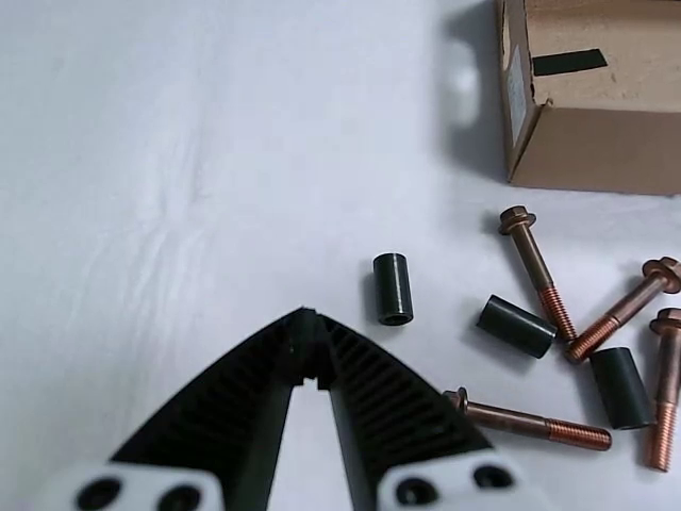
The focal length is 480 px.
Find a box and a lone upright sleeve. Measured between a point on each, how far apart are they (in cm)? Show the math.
Box: pixel (596, 139), depth ≈ 24.7 cm
Lone upright sleeve: pixel (393, 289), depth ≈ 24.7 cm
Offset across the image ≈ 12.9 cm
Depth offset = 24.7 - 24.7 = 0.0 cm
Distance = √(offset across the image² + depth offset²) = √(12.9² + 0.0²) = 12.9 cm
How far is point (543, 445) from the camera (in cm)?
21.8
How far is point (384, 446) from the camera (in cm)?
8.7
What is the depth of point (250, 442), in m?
0.086
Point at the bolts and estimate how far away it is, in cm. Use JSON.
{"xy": [537, 272], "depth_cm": 25.1}
